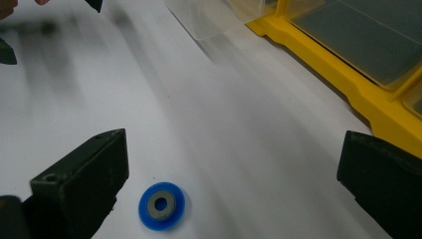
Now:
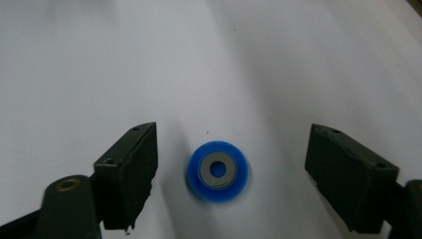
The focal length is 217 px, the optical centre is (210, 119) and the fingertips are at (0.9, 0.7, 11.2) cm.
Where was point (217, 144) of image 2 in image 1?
[159, 184]
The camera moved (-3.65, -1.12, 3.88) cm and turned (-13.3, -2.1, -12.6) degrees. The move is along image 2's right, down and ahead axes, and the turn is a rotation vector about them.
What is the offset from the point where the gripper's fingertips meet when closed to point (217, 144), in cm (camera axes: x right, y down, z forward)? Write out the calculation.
In image 1: (159, 184)
Lens distortion: small
Without the rotation = (159, 184) rotated by (13.3, 2.1, 12.6) degrees = (162, 121)
Parallax in x = 162 − 217 = -55 px
Pixels from centre = 162 − 210 = -48 px
Depth = (focal length × move right − pixels from centre × move ahead) ÷ parallax = (217 × (-3.65) − (-48) × 3.88) ÷ (-55) = (-792.05 − (-186.24)) ÷ (-55) = -605.81 ÷ (-55) = 11.0 cm
Right of the camera = (x − centre x) × depth ÷ focal length = (217 − 210) × 11.0 ÷ 217 = 0.4 cm
Down from the camera = (y − centre y) × depth ÷ focal length = (144 − 119) × 11.0 ÷ 217 = 1.3 cm
Offset = (right, down, depth) − fingertips = (0.4, 1.3, 11.0) − (0.9, 0.7, 11.2) = (-0.5, 0.6, -0.2) cm
Between the fingers? yes
